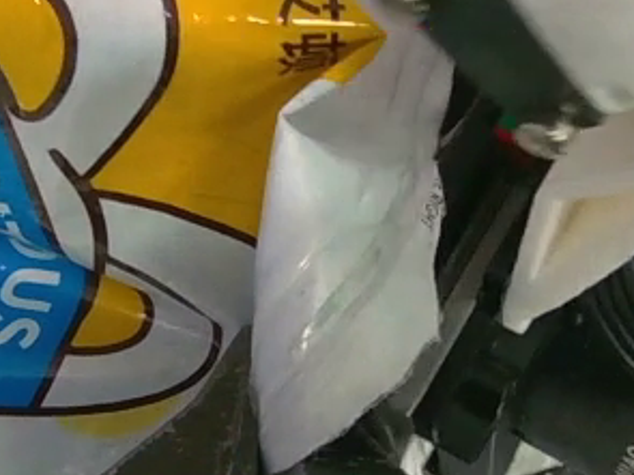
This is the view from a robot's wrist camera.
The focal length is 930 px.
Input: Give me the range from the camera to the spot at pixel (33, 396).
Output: The camera is 15.6 centimetres from the spot at pixel (33, 396).
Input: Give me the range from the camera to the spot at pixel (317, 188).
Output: The camera is 11.0 centimetres from the spot at pixel (317, 188).
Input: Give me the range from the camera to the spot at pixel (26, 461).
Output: The camera is 15.9 centimetres from the spot at pixel (26, 461).
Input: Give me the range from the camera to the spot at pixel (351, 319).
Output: The camera is 10.8 centimetres from the spot at pixel (351, 319).
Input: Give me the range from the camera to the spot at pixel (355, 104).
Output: The camera is 11.5 centimetres from the spot at pixel (355, 104).
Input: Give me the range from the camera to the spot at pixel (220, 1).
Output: The camera is 13.0 centimetres from the spot at pixel (220, 1).
